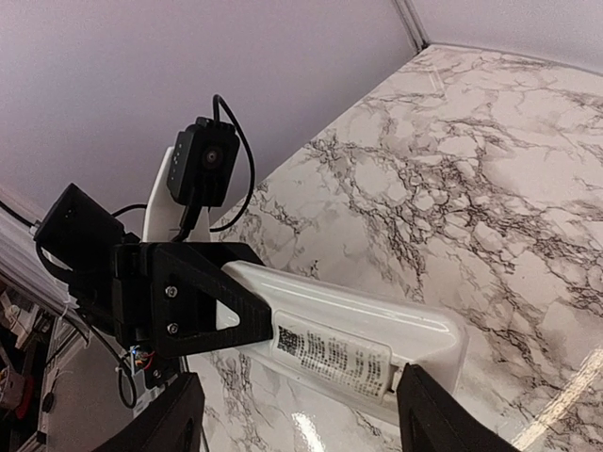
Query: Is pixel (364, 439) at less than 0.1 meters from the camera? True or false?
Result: False.
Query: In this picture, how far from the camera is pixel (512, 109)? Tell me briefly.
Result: 0.351 meters or so.
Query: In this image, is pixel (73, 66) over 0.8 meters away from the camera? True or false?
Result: False.
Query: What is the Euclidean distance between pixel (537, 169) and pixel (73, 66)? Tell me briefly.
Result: About 0.689 meters apart.
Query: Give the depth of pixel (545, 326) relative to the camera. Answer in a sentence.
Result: The depth is 0.198 meters.
